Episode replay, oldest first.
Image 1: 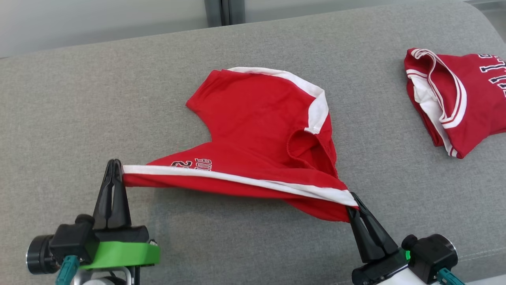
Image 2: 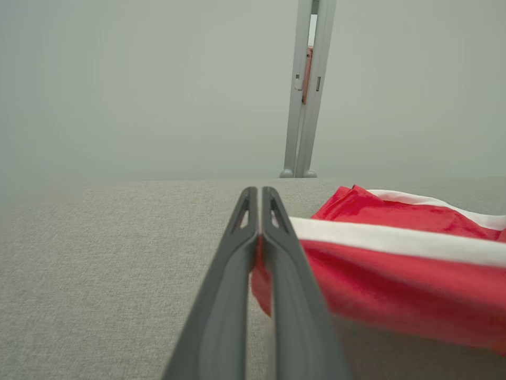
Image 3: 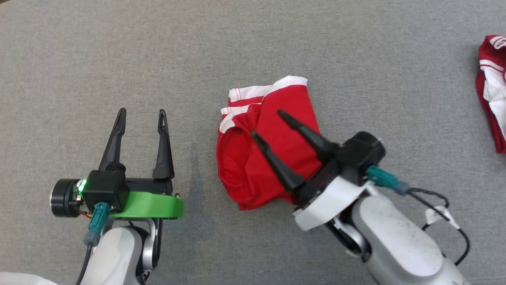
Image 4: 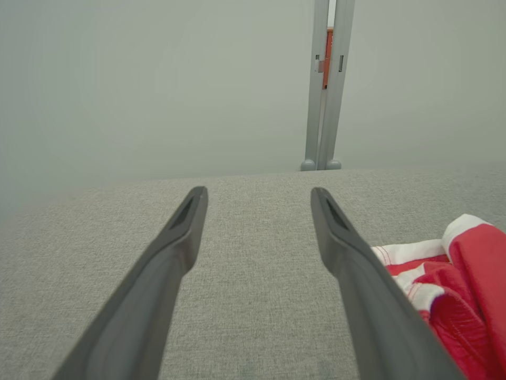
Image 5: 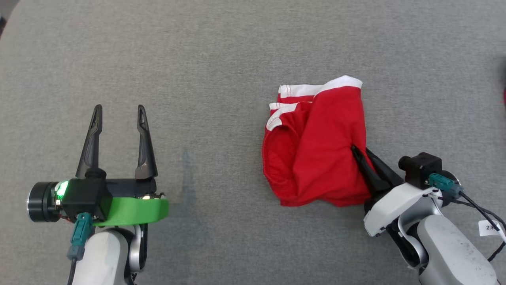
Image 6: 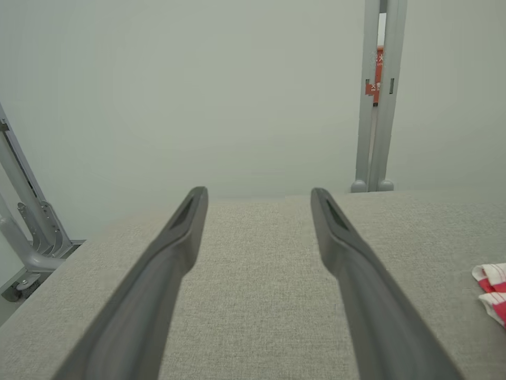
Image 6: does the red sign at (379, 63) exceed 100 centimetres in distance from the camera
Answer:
no
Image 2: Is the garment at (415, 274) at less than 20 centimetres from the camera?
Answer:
yes
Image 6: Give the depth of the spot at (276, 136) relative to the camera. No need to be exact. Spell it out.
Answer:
sixty-seven centimetres
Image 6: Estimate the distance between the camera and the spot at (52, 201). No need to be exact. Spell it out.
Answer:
eighty-three centimetres
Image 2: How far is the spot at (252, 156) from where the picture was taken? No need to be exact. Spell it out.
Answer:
seventy-three centimetres
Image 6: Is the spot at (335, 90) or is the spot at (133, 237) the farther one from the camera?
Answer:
the spot at (335, 90)
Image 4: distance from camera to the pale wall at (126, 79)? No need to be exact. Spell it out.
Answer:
fifty-eight centimetres
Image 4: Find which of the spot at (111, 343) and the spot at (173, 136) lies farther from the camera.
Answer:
the spot at (173, 136)
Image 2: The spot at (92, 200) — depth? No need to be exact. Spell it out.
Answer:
thirty-seven centimetres
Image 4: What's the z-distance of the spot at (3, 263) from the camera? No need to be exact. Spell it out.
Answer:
twenty-six centimetres
